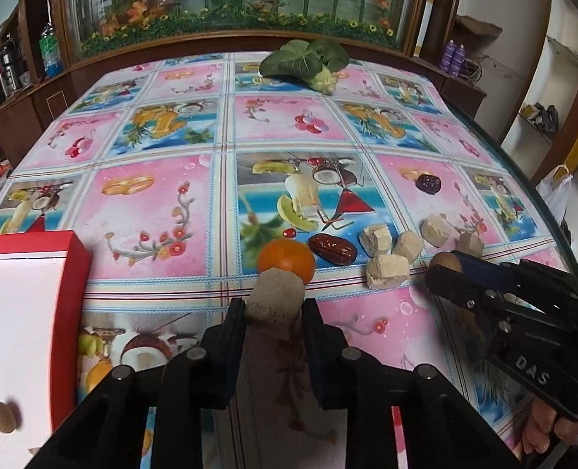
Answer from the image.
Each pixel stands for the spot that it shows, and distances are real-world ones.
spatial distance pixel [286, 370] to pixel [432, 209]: 0.19 metres
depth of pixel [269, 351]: 0.13 metres
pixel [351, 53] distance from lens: 1.01 metres
